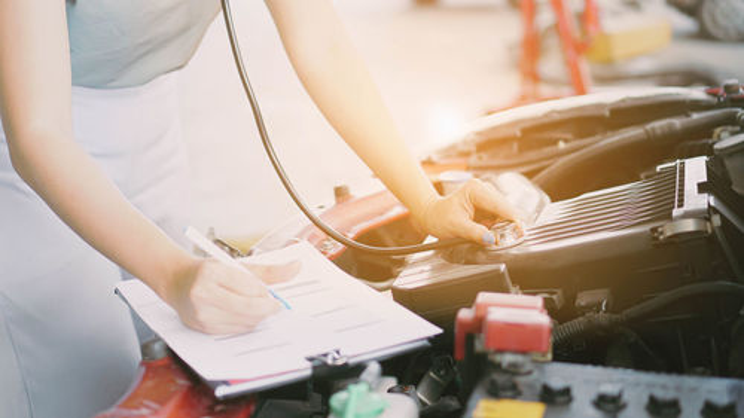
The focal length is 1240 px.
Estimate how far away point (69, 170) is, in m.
1.102
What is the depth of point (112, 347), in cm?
132.5
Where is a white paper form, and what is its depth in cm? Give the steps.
Position in the image: (293, 329)
Opposite edges: (156, 332), (439, 329)
Apparent size = √((439 - 156)² + (332 - 329)²) = 283 px
Real size ≈ 24.8 cm
Distance = focal length · real size / apparent size = 1240 · 24.8 / 283 = 108.7 cm
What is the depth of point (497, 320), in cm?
93.8
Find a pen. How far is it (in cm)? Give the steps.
Position in the image: (222, 256)
Opposite edges: (186, 229), (290, 308)
Apparent size = √((290 - 186)² + (308 - 229)²) = 131 px
Real size ≈ 11.7 cm
Distance = focal length · real size / apparent size = 1240 · 11.7 / 131 = 110.7 cm
